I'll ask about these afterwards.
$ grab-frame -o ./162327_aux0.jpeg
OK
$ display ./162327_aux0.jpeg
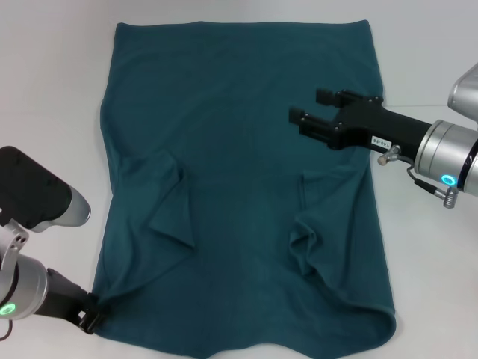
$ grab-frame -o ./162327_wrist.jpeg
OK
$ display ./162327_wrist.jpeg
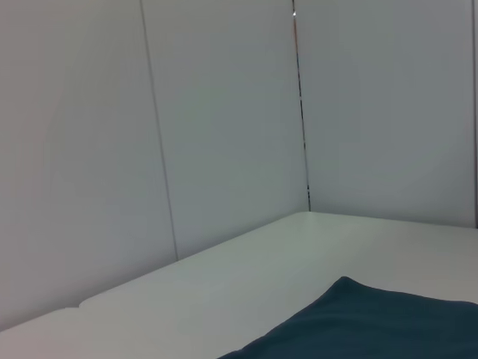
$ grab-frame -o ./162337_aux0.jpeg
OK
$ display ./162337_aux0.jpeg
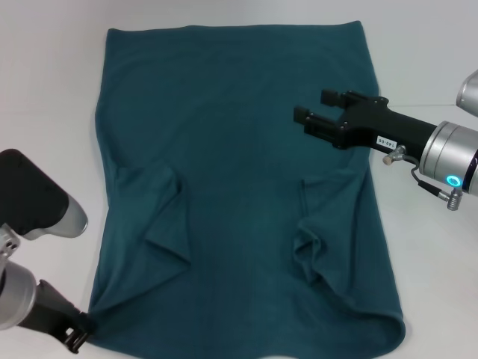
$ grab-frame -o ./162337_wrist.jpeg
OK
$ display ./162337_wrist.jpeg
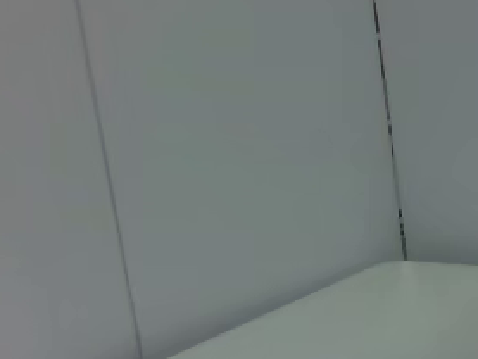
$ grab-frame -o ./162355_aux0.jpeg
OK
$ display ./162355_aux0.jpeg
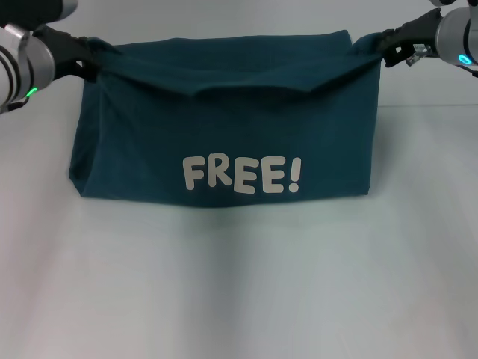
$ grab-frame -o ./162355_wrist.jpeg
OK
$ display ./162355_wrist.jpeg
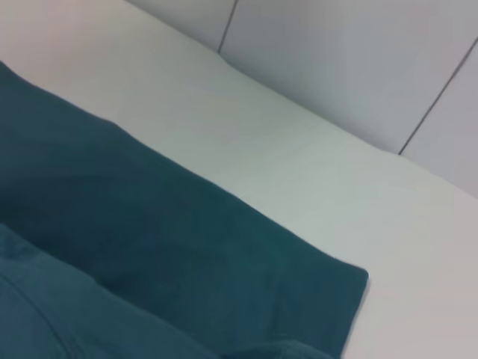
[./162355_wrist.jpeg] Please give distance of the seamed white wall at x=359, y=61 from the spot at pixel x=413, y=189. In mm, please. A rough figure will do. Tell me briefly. About 239 millimeters apart.
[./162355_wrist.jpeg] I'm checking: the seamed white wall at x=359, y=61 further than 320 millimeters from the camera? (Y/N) Y
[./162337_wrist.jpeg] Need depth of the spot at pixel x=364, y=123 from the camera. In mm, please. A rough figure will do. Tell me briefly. Approximately 1187 millimeters.
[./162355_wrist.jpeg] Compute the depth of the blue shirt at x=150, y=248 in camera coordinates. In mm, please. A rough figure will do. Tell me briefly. The camera is 440 millimeters from the blue shirt at x=150, y=248.
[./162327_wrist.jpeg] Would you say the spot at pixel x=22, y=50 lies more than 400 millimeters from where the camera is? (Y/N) Y
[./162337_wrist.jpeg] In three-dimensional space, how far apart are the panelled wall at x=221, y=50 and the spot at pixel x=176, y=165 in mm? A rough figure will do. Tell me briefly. Looks like 124 millimeters.
